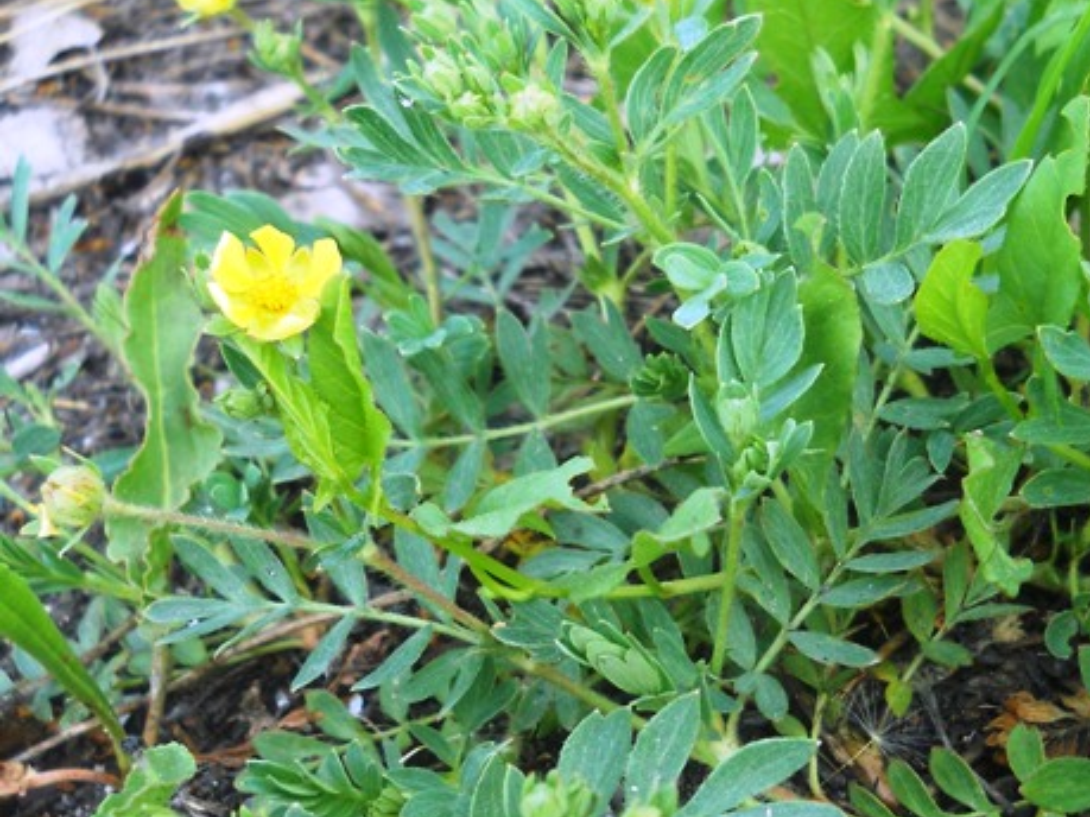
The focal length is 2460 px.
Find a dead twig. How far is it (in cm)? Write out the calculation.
Pixel: (174, 143)
Endpoints: (32, 200), (300, 91)
Apparent span = √((300 - 32)² + (200 - 91)²) = 289 px
Physical span ≈ 4.7 cm
Distance from the camera = focal length × physical span / apparent span = 2460 × 4.7 / 289 = 40.0 cm
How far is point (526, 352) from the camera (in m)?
0.314
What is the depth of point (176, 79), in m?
0.411
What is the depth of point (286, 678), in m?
0.321
